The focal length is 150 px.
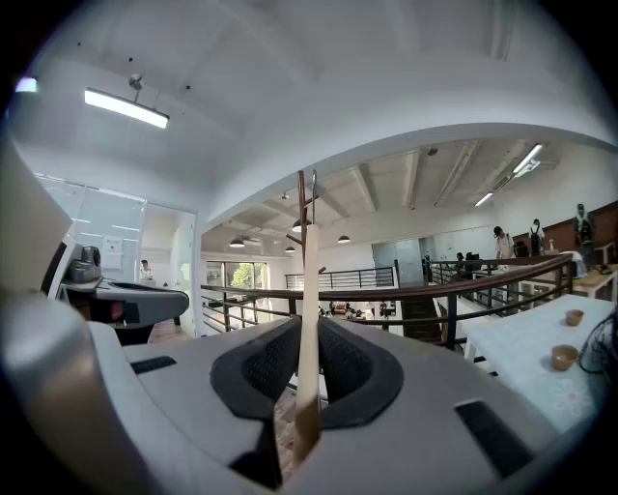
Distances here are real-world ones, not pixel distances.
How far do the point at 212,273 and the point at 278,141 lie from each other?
5.721m

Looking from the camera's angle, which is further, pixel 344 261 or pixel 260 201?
pixel 344 261

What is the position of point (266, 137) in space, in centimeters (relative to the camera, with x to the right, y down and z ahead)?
(-65.8, -160.4, 182.7)

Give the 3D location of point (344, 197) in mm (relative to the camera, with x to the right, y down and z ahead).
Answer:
(1166, -1666, 4832)

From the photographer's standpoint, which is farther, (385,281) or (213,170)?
(385,281)

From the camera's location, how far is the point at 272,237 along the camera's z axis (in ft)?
22.411

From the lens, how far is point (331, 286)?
6708mm

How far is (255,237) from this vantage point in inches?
243.50

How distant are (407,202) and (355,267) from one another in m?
3.409

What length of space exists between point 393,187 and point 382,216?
1.651 meters

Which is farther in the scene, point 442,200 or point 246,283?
point 246,283

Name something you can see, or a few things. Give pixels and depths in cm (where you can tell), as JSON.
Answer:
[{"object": "coat rack", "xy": [301, 198], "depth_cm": 76.0}, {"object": "hanger", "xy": [307, 330]}]

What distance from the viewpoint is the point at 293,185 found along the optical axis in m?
1.652

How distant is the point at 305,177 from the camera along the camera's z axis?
1533mm

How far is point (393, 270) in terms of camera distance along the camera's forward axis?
211.24 inches

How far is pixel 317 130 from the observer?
4.434 feet

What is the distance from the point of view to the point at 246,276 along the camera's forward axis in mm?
6457

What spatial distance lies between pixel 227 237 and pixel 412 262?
761.0cm
